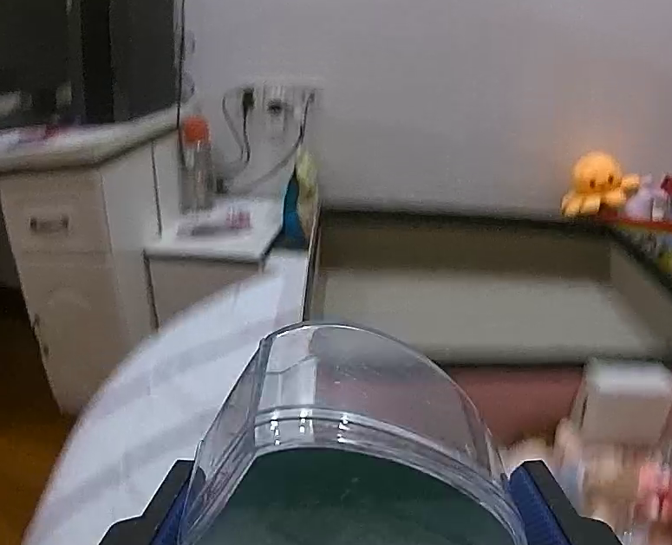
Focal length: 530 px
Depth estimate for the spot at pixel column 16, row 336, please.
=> ~1.666 metres
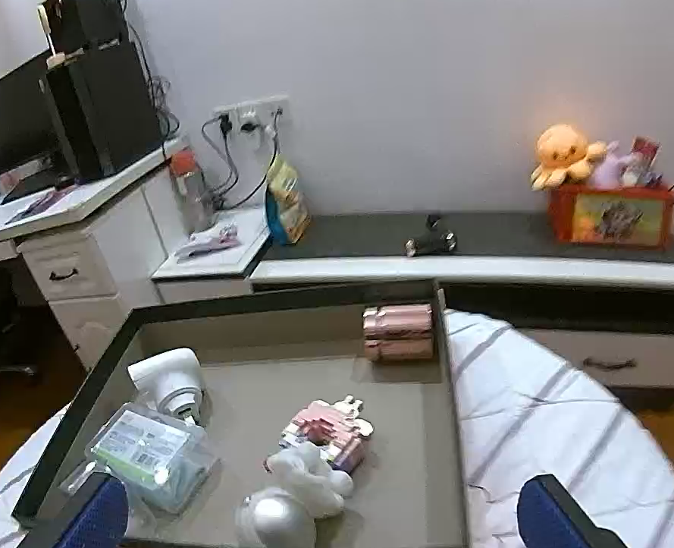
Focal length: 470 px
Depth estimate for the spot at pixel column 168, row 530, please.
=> ~0.261 metres
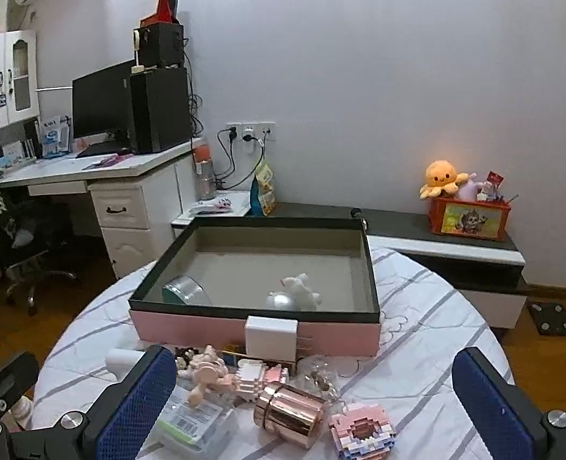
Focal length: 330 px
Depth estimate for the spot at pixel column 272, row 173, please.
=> ~1.594 metres
